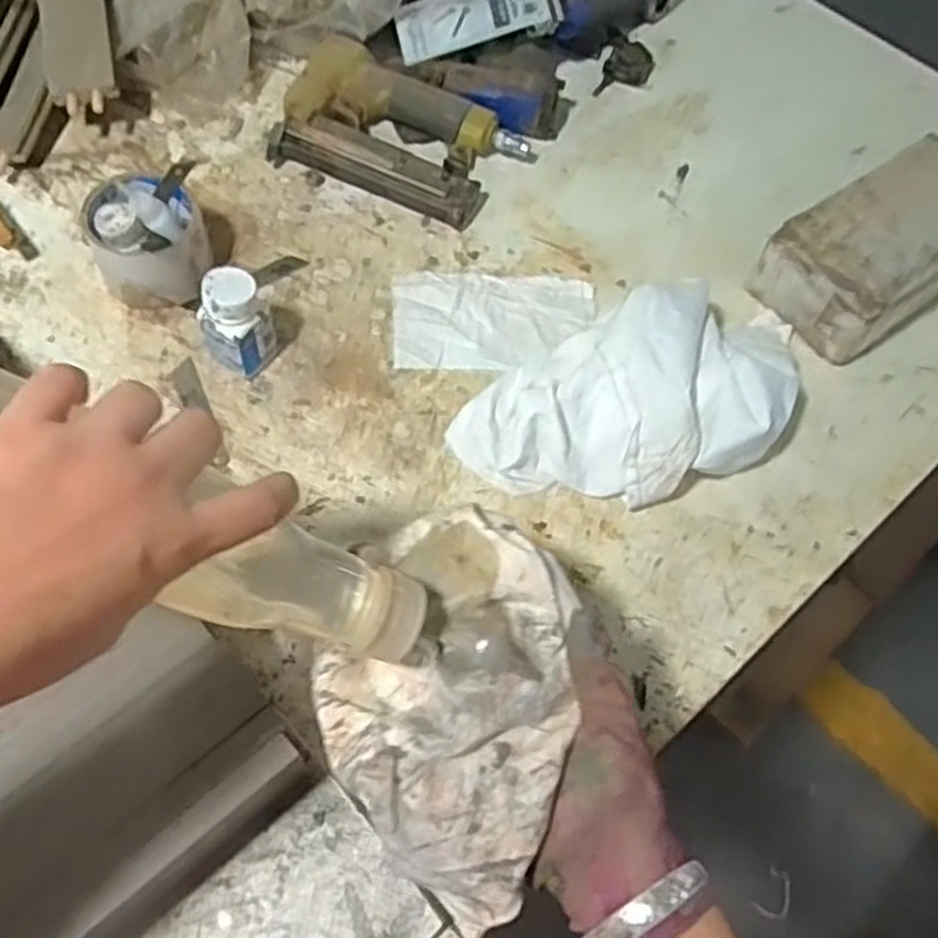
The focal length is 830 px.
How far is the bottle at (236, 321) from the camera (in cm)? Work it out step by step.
Edge pixels: (218, 266), (253, 379)
True size ≈ 8.2 cm
Size in pixels = √((253 - 218)² + (379 - 266)²) = 118 px
Distance from the camera = focal length · true size / size in pixels = 830 · 8.2 / 118 = 57.7 cm
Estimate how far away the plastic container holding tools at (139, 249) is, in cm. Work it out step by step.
Edge pixels: (143, 176), (143, 309)
True size ≈ 9.8 cm
Size in pixels = 309 - 176 = 133 px
Distance from the camera = focal length · true size / size in pixels = 830 · 9.8 / 133 = 61.2 cm
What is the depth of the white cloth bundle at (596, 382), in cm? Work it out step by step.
Edge pixels: (394, 366), (800, 379)
True size ≈ 28.5 cm
Size in pixels = √((800 - 394)² + (379 - 366)²) = 406 px
Distance from the camera = focal length · true size / size in pixels = 830 · 28.5 / 406 = 58.3 cm
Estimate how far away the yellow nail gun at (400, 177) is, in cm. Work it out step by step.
Edge pixels: (296, 77), (533, 162)
True size ≈ 21.5 cm
Size in pixels = √((533 - 296)² + (162 - 77)²) = 252 px
Distance from the camera = focal length · true size / size in pixels = 830 · 21.5 / 252 = 70.8 cm
